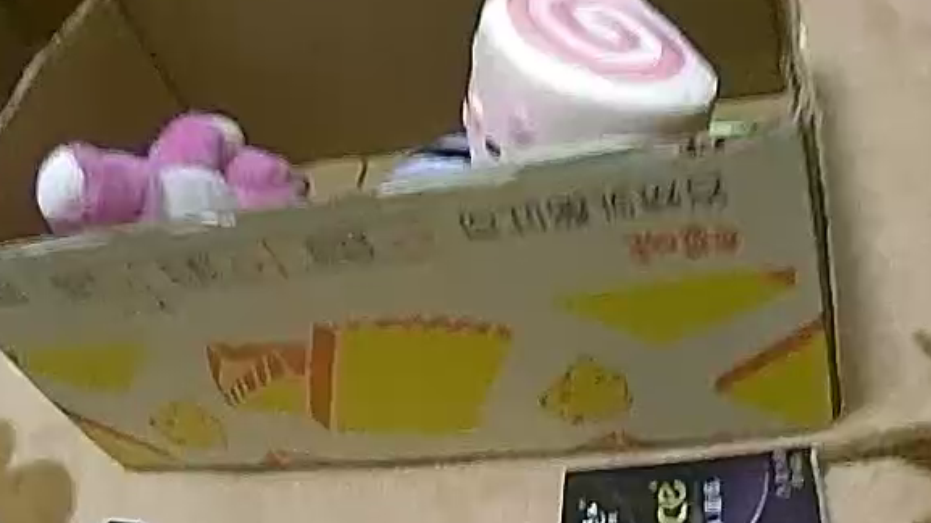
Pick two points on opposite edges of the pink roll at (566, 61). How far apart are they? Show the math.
True span ~ 5.8 cm
Endpoints: (471, 74), (693, 46)
Span in pixels = sqrt((693 - 471)**2 + (74 - 46)**2) = 224 px
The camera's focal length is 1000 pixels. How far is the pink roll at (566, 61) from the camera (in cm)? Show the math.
Distance from the camera = focal length * true span / span in pixels = 1000 * 5.8 / 224 = 25.9 cm
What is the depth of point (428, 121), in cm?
36.5
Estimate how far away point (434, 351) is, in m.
0.243
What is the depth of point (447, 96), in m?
0.356
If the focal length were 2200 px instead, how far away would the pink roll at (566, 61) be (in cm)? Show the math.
Distance from the camera = focal length * true span / span in pixels = 2200 * 5.8 / 224 = 57.0 cm
